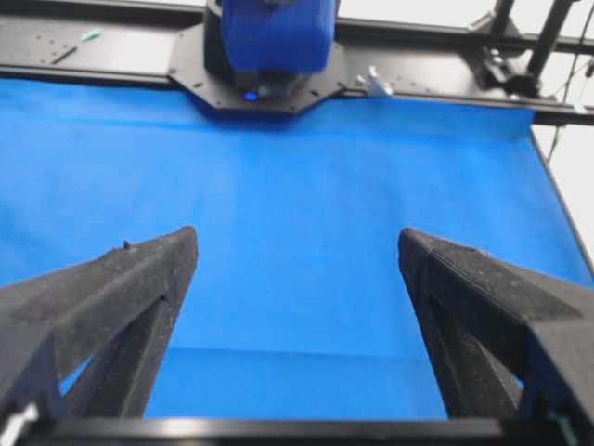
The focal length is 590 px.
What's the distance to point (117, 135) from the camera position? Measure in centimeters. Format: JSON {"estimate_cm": 60.2}
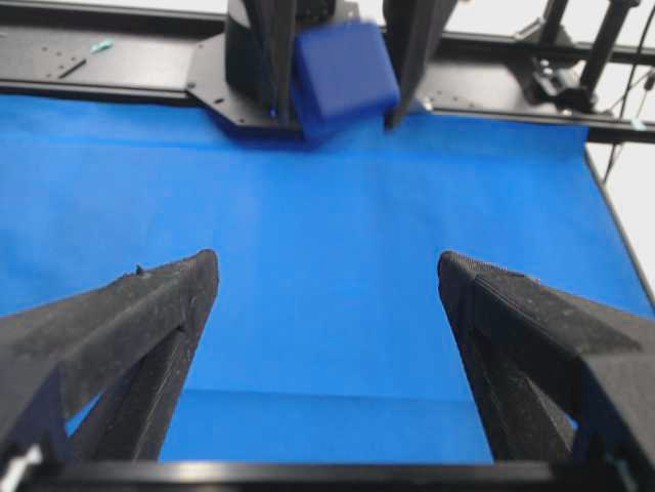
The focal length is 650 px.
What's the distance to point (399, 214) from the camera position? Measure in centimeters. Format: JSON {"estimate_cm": 58.5}
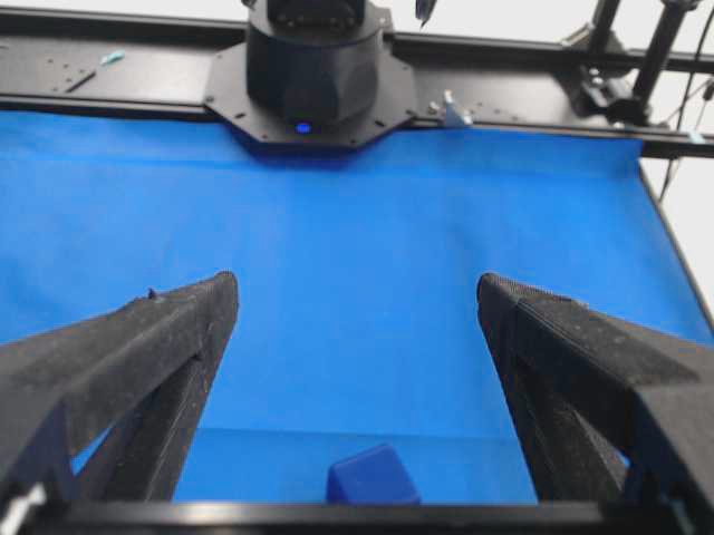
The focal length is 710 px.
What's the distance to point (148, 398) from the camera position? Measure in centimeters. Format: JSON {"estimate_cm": 13.6}
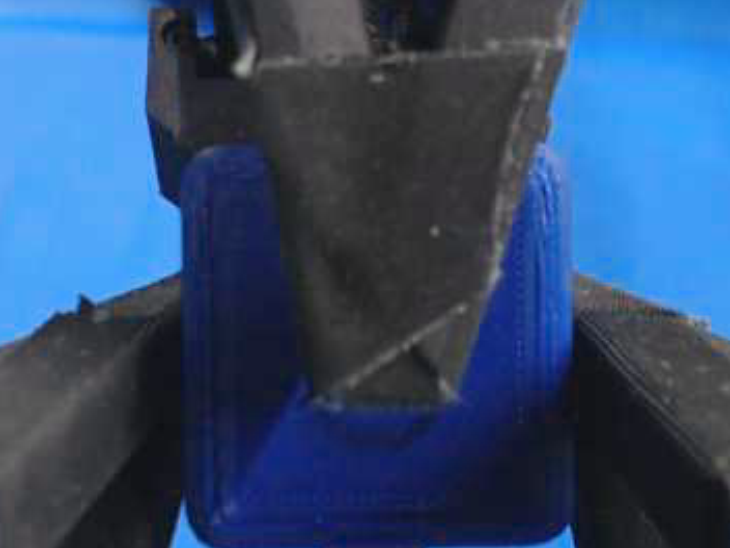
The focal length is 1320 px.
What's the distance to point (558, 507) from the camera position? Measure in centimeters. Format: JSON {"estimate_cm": 12.8}
